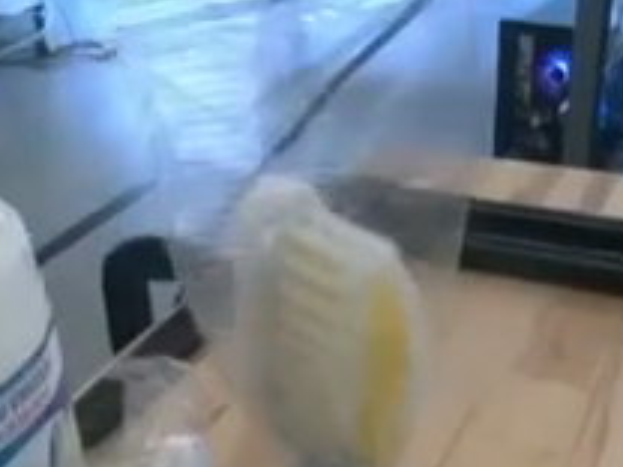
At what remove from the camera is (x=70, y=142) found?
10.559 ft

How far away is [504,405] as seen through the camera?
538 millimetres

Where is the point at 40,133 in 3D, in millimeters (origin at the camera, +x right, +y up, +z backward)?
(-937, 341, -3331)

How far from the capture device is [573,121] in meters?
1.905

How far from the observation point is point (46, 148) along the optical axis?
320.5 cm

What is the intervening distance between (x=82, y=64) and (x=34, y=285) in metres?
3.900

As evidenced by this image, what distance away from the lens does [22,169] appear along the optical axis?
3.052 m

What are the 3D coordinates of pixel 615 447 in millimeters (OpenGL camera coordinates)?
(155, -111, -502)

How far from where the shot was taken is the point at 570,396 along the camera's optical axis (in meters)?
0.541

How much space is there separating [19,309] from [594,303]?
17.30 inches

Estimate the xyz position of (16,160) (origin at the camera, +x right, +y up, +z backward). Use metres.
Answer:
(-0.955, 0.234, -3.109)

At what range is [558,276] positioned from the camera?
65.0cm

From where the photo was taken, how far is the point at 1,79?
12.921 feet

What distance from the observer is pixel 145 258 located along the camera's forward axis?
642 mm
